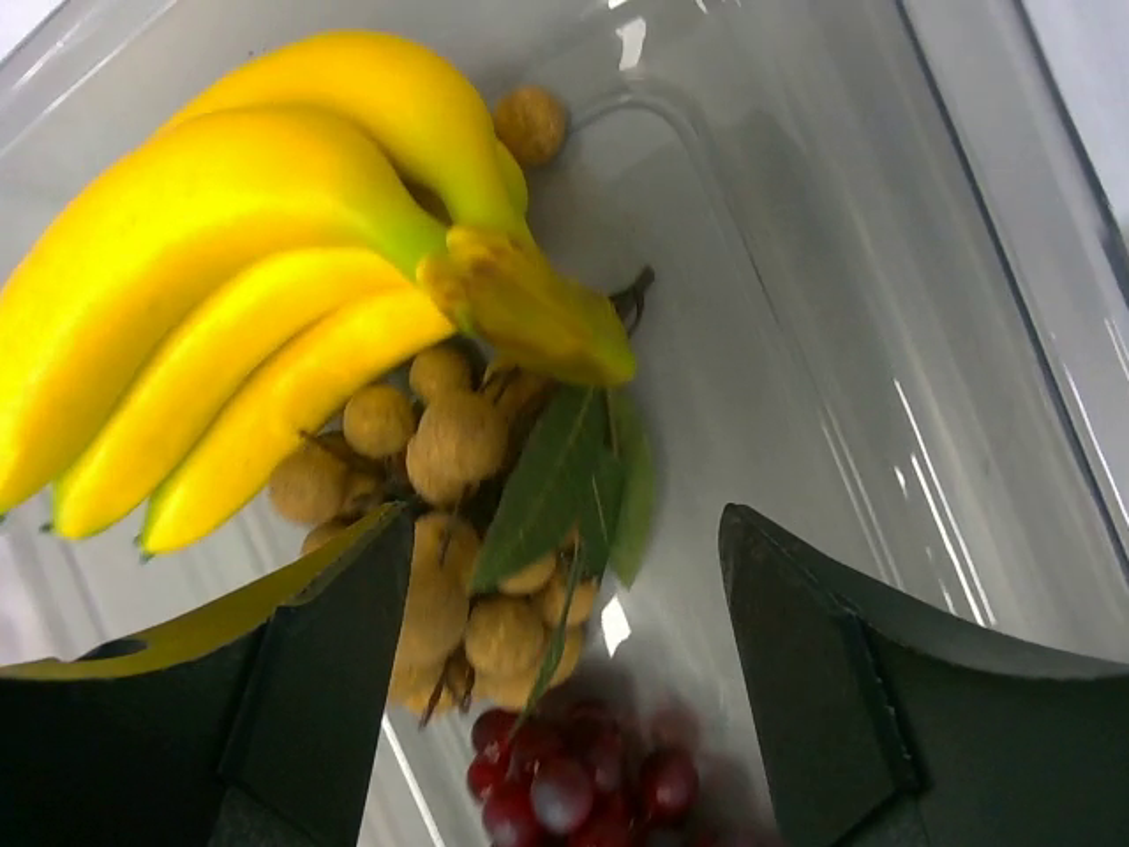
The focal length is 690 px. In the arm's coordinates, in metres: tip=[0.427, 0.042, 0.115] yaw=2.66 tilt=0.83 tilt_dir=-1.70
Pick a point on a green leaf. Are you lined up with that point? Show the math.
Green leaf: pixel (547, 489)
Where the gripper would land, going straight down: (664, 459)
Offset right in the picture ≈ -0.017 m
Offset up in the picture ≈ 0.000 m
Picture right, in the arm's axes = (cos(yaw), sin(yaw)) = (cos(2.66), sin(2.66)) = (-0.886, 0.463)
Picture up, in the arm's axes = (-sin(yaw), cos(yaw)) = (-0.463, -0.886)
Move = offset right · picture right + offset up · picture up = -0.017 · (-0.886, 0.463) + 0.000 · (-0.463, -0.886) = (0.015, -0.008) m
Goal = tip + move = (0.427, 0.042) + (0.015, -0.008) = (0.442, 0.034) m
Distance to move = √(0.015² + (-0.008)²) = 0.017 m
Lined up (within 0.02 m)? 0.017 < 0.02, so yes
